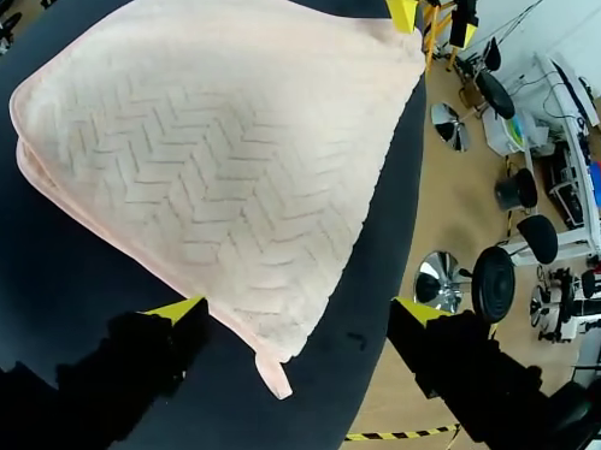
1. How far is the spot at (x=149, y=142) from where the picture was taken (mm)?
The spot at (x=149, y=142) sits about 160 millimeters away.
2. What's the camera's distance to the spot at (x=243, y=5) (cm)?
Estimated at 21.4 centimeters.
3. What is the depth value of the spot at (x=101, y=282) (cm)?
Maybe 14.0 centimeters.
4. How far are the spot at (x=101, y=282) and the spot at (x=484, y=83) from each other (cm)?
They're about 156.1 centimeters apart.
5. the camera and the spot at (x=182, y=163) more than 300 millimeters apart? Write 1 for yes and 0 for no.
0
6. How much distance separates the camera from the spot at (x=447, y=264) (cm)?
Roughly 116.1 centimeters.
